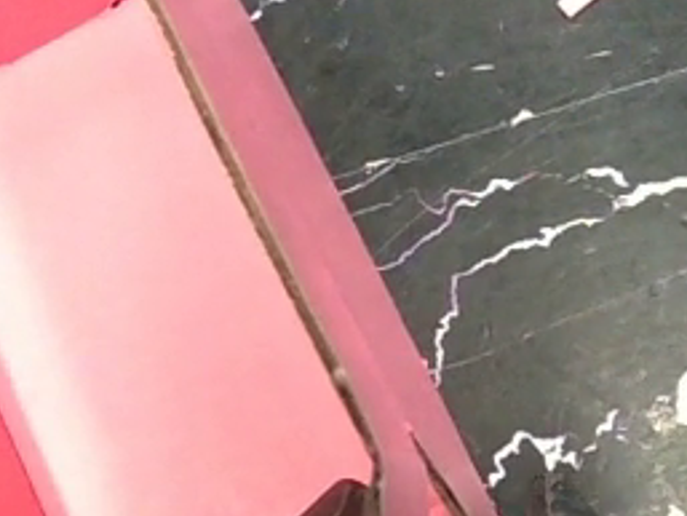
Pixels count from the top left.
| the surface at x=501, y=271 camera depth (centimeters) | 21.9 |
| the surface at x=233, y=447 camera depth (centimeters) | 21.9 |
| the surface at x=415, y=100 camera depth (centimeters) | 22.9 |
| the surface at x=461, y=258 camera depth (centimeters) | 22.1 |
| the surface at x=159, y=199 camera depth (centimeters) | 23.3 |
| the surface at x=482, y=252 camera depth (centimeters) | 22.0 |
